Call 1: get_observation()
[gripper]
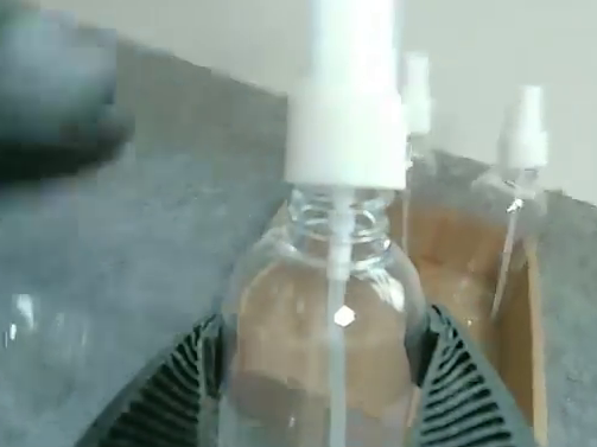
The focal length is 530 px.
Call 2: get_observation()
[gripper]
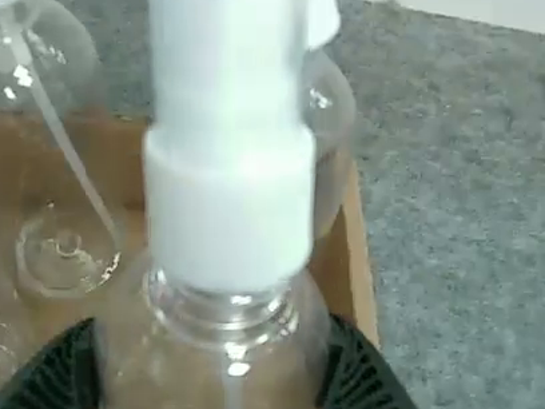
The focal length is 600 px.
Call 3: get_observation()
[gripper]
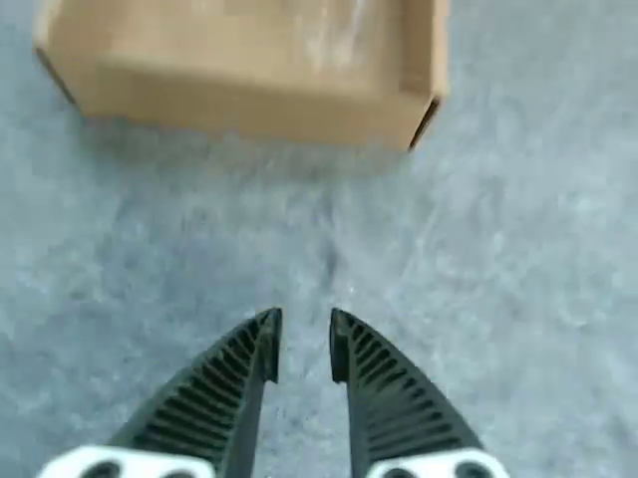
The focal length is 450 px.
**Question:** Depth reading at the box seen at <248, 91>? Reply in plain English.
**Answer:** 0.172m from the camera.

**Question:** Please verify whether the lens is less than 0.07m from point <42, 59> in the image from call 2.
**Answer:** No

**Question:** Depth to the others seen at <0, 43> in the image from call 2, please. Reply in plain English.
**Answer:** About 0.122m from the camera.

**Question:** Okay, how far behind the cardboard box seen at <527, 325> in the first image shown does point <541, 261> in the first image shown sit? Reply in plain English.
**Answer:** Roughly 0.094m farther from the camera.

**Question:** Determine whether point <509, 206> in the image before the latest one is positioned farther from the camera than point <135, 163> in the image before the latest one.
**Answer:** Yes

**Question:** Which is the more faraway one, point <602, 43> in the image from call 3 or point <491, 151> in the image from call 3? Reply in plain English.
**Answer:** Farther: point <602, 43> in the image from call 3

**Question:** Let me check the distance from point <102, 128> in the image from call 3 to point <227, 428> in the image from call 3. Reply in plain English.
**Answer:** Just about 0.159m.

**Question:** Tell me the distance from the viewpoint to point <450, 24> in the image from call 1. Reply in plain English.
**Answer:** Roughly 0.420m.

